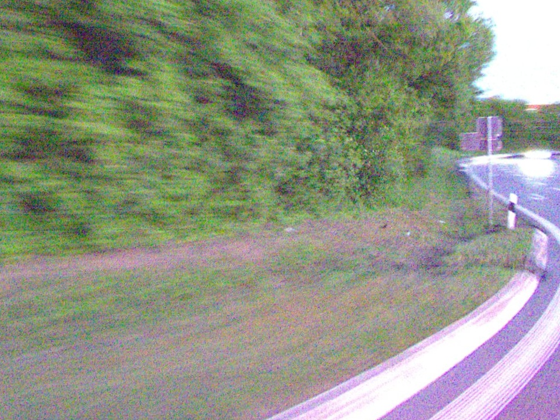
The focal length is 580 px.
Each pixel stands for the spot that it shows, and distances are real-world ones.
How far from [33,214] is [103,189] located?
977mm

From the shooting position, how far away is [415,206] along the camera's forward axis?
19.4 metres

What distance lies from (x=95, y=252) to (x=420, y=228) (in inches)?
390

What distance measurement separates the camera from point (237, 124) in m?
9.89

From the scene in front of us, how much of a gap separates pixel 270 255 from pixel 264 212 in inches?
85.5

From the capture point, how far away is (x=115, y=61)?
773 centimetres

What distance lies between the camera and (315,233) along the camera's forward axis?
11.5 metres

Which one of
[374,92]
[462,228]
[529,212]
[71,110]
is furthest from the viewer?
[529,212]

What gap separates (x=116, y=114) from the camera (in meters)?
7.22

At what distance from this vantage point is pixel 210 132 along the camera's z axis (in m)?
10.4

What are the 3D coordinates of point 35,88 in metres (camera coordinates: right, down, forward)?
(-3.02, -1.45, 6.69)

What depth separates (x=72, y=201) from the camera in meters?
6.76

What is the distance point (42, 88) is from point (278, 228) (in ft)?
18.4

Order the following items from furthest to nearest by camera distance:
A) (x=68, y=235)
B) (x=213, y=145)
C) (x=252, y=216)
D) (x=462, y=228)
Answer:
(x=462, y=228), (x=252, y=216), (x=213, y=145), (x=68, y=235)

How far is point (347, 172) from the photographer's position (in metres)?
16.5

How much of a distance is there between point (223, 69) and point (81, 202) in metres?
3.94

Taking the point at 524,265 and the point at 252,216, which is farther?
the point at 252,216

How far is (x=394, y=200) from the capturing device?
18147 mm

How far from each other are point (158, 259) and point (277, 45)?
3.95 metres

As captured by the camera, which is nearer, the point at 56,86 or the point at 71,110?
the point at 71,110

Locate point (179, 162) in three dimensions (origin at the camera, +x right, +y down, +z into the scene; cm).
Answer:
(-154, -70, 873)

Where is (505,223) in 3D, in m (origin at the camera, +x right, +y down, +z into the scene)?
(6.21, 0.31, 17.67)
